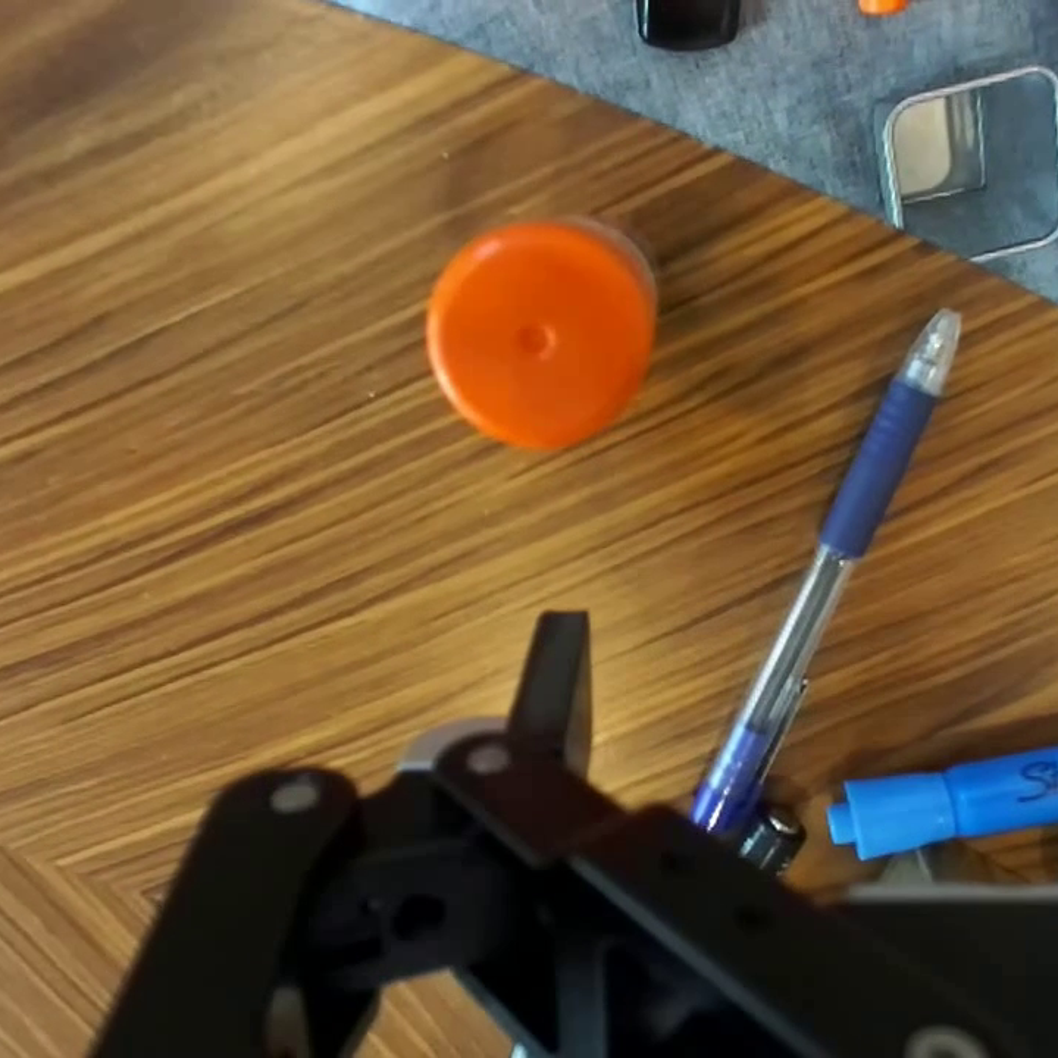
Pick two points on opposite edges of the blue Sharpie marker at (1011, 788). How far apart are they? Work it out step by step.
Real size ≈ 1.6 cm
Edges: (1006, 757), (1019, 828)
Size in the image = √((1019 - 1006)² + (828 - 757)²) = 72 px
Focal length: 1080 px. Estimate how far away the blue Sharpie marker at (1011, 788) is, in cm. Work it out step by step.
Distance from the camera = focal length × real size / size in the image = 1080 × 1.6 / 72 = 24.0 cm
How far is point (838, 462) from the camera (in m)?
0.237
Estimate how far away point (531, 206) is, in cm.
22.1
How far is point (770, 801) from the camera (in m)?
0.263
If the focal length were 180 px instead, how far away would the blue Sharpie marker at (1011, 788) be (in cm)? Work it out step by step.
Distance from the camera = focal length × real size / size in the image = 180 × 1.6 / 72 = 4.0 cm
